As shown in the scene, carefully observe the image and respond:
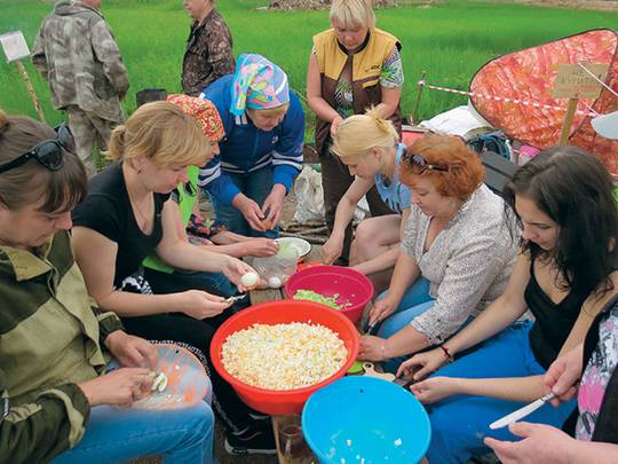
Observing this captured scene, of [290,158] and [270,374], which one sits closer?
[270,374]

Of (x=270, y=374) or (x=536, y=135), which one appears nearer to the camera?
(x=270, y=374)

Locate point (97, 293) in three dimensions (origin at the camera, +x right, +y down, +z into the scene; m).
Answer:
(-0.84, 0.25, 1.89)

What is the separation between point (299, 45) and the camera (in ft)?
22.4

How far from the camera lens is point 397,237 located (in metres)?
2.96

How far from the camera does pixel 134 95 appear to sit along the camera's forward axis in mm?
6139

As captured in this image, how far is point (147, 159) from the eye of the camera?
6.07 ft

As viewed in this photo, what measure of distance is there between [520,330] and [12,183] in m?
2.01

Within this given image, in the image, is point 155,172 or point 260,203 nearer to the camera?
point 155,172

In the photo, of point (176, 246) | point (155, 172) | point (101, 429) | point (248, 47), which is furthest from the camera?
point (248, 47)

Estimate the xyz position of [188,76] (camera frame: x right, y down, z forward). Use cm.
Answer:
(-108, -139, 427)

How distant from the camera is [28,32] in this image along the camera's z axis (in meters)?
6.50

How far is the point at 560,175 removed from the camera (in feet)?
5.05

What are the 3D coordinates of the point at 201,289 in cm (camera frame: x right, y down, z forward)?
(-55, 29, 245)

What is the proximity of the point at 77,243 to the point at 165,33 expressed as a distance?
5.92m

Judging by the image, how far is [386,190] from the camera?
2669 mm

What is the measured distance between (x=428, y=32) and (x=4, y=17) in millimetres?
5946

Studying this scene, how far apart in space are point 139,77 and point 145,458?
213 inches

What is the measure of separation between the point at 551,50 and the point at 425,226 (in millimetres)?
3092

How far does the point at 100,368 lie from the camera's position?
1.67 meters

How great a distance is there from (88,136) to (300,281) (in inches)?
136

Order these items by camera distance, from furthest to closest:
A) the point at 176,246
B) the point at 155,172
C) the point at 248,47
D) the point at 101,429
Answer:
the point at 248,47 → the point at 176,246 → the point at 155,172 → the point at 101,429

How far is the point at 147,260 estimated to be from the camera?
94.9 inches
